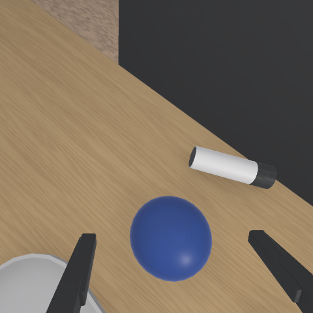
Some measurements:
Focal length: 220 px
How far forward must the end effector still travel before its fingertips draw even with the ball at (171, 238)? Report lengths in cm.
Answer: 0.9cm
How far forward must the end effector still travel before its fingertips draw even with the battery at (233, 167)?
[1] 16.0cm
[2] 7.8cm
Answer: [2]
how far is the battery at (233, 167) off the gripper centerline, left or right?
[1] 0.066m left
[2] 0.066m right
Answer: [2]
